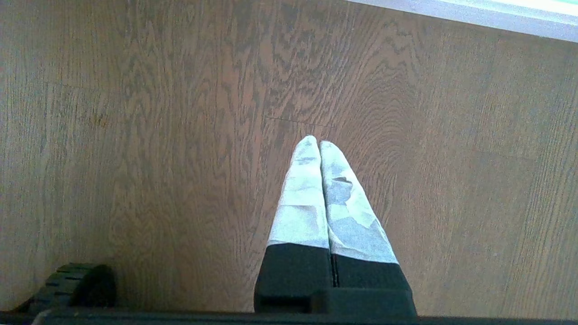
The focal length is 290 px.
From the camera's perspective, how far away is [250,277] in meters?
0.583

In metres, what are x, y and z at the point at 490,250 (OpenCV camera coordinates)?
(0.417, 0.177, 0.601)

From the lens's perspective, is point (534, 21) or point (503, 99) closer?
point (534, 21)

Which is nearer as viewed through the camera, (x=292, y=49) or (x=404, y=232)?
(x=292, y=49)

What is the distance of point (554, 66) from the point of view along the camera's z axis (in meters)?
0.529

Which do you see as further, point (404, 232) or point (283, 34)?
point (404, 232)

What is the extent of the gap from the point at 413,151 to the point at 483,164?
14.5cm

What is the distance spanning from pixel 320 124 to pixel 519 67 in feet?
1.245

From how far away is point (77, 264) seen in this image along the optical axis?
503mm

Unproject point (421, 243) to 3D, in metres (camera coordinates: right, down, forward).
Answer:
(0.267, 0.161, 0.593)

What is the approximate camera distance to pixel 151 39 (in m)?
0.499

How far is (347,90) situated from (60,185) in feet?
1.831

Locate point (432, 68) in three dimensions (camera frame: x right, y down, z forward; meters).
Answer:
(0.258, -0.176, 0.523)

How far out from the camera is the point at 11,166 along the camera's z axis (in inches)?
20.73

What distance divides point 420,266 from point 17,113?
32.37 inches

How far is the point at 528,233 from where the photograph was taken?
597mm

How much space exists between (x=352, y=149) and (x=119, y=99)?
0.433 m

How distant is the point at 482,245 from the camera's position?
59.9 centimetres

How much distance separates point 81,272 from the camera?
0.473 m

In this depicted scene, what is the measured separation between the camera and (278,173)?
0.549m

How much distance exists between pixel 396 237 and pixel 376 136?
0.209 meters
